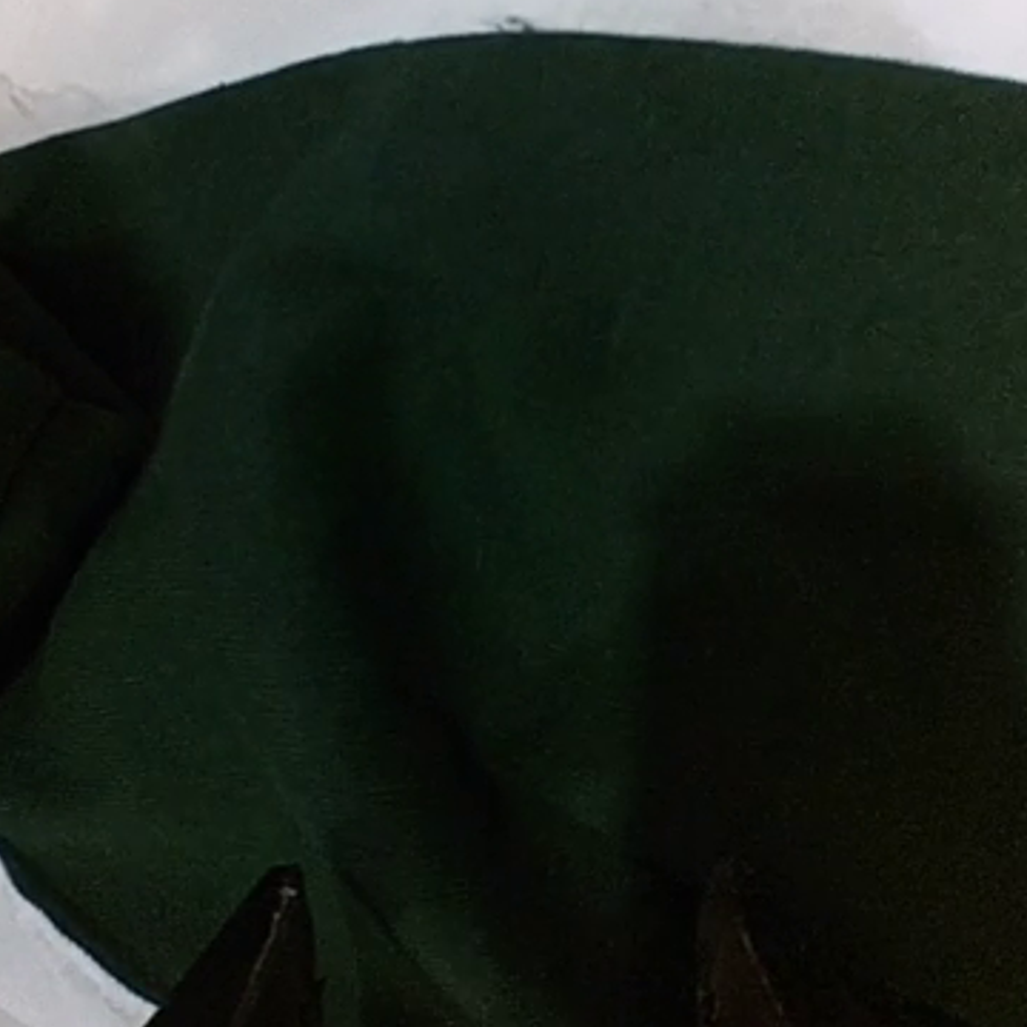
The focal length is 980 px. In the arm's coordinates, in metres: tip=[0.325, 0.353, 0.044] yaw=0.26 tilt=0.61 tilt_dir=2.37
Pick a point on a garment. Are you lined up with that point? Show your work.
Garment: at (503, 483)
Where the gripper would land if it went straight down: (504, 908)
Error right in the image ~ -0.001 m
Error up in the image ~ 0.046 m
Image right, in the arm's axes = (cos(yaw), sin(yaw)) = (cos(0.26), sin(0.26)) = (0.966, 0.257)
Image up, in the arm's axes = (-sin(yaw), cos(yaw)) = (-0.257, 0.966)
Move = error right * image right + error up * image up = -0.001 * (0.966, 0.257) + 0.046 * (-0.257, 0.966) = (-0.013, 0.044) m
Target = tip + move = (0.325, 0.353) + (-0.013, 0.044) = (0.312, 0.397) m
Distance to move = sqrt((-0.013)**2 + 0.044**2) = 0.046 m
Lined up (within 0.02 m)? 0.046 >= 0.02, so no
